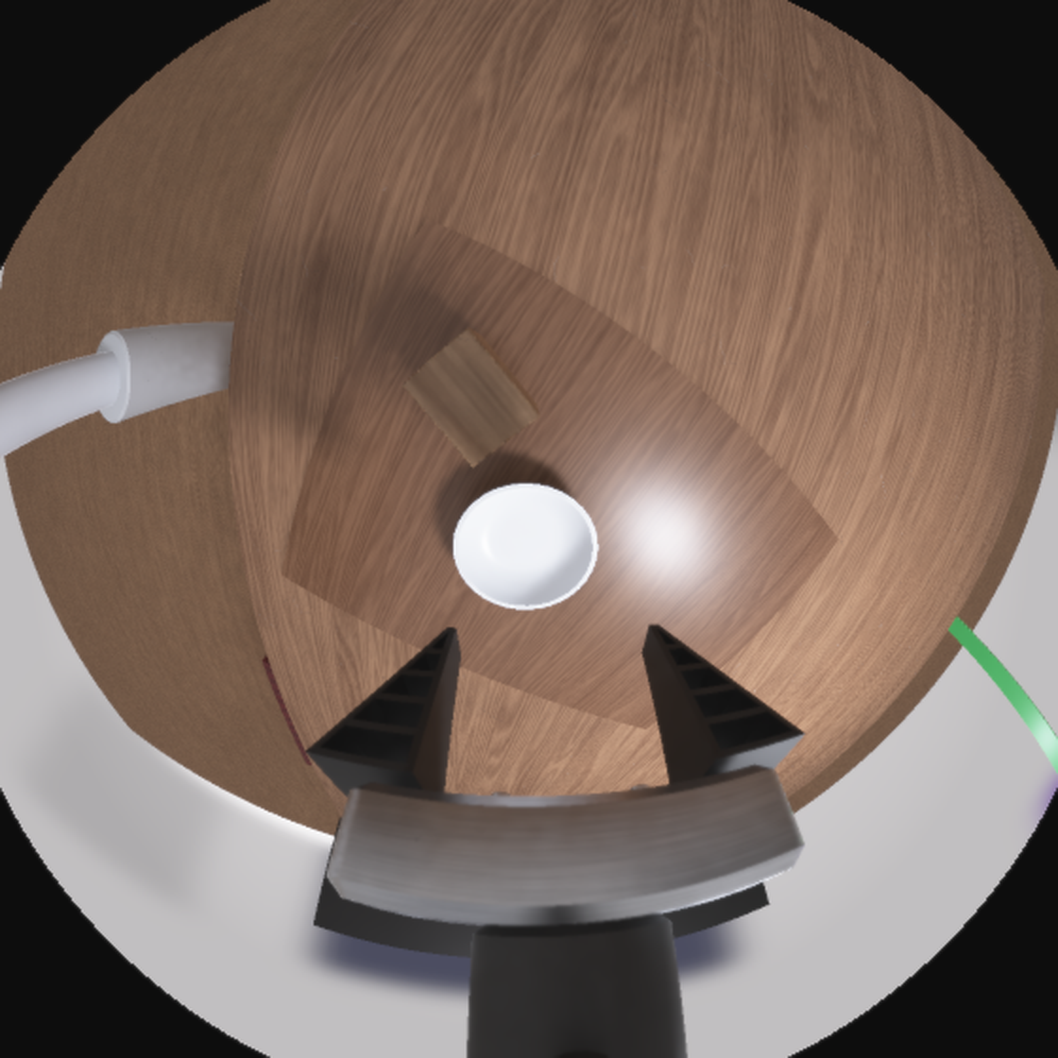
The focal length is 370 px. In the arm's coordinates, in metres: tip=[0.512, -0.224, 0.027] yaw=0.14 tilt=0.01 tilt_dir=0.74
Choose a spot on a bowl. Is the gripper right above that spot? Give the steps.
Bowl: pixel (526, 546)
Spot straight below the gripper: (542, 530)
Gap right in the picture ≈ -0.012 m
Gap up in the picture ≈ -0.012 m
Picture right, in the arm's axes = (cos(yaw), sin(yaw)) = (cos(0.14), sin(0.14)) = (0.990, 0.140)
Picture up, in the arm's axes = (-sin(yaw), cos(yaw)) = (-0.140, 0.990)
Move = gap right × picture right + gap up × picture up = -0.012 × (0.990, 0.140) + (-0.012) × (-0.140, 0.990) = (-0.010, -0.014) m
New position = tip + move = (0.512, -0.224) + (-0.010, -0.014) = (0.502, -0.238) m
Distance to move = √((-0.010)² + (-0.014)²) = 0.017 m
Lined up (within 0.02 m)? 0.017 < 0.02, so yes
